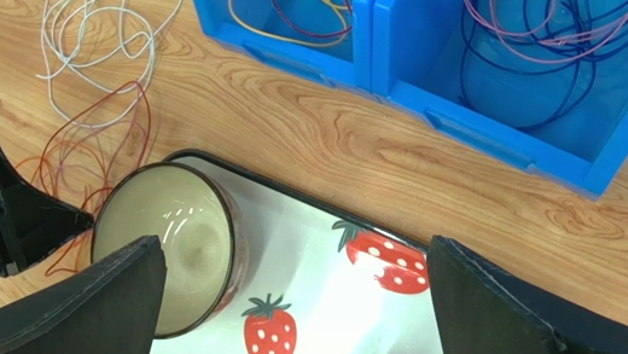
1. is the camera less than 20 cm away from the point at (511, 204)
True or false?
False
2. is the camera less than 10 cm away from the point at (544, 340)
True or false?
True
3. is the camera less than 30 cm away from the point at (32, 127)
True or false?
False
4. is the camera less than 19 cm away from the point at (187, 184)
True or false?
False
